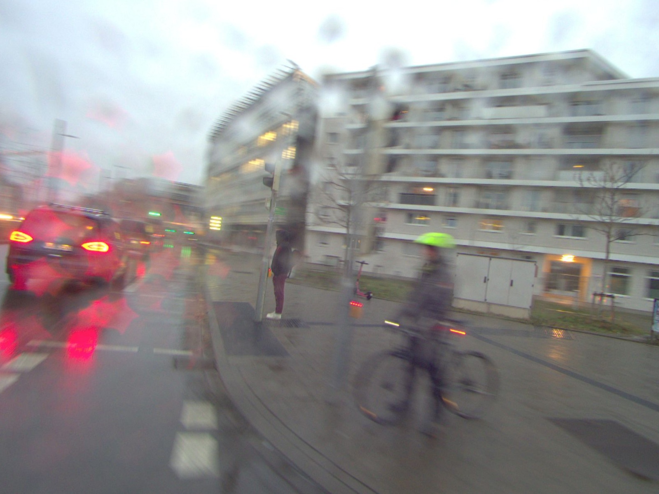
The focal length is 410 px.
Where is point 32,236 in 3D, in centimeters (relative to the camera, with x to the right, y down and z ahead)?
(-571, -20, 828)

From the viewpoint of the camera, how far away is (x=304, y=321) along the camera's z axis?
8.73 meters

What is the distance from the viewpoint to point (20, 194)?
8.26 meters

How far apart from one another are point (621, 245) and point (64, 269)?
38.1 metres

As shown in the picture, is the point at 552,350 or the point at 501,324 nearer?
the point at 552,350

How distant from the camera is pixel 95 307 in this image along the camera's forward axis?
8.47m

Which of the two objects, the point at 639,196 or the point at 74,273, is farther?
the point at 639,196

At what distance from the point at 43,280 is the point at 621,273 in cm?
3896

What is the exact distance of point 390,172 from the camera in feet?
13.6

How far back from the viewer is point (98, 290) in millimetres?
8907

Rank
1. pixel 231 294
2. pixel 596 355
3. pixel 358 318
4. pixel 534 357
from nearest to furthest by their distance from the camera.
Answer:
pixel 358 318 → pixel 534 357 → pixel 596 355 → pixel 231 294

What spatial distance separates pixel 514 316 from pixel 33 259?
12.6 meters

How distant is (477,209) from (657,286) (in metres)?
17.3

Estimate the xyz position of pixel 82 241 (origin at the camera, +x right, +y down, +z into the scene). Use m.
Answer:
(-5.04, -0.10, 8.71)

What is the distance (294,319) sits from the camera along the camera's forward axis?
29.2 ft

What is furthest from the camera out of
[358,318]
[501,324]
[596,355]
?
[501,324]

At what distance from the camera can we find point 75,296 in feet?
28.1

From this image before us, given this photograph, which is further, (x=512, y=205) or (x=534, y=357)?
(x=512, y=205)

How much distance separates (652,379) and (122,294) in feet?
35.7

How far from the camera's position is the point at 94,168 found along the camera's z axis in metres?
8.70

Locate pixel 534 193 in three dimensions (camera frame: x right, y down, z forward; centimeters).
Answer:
(1892, -478, 3638)

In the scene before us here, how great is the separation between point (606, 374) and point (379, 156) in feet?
18.8

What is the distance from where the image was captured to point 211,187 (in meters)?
67.8
